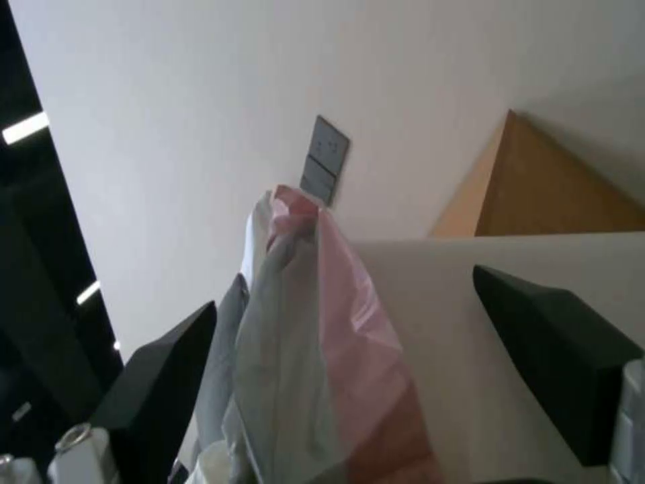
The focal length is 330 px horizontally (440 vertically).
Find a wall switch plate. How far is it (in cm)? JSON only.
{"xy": [330, 145], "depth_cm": 77.3}
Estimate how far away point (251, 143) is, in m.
0.903
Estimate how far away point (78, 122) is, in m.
1.383
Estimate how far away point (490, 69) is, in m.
0.533
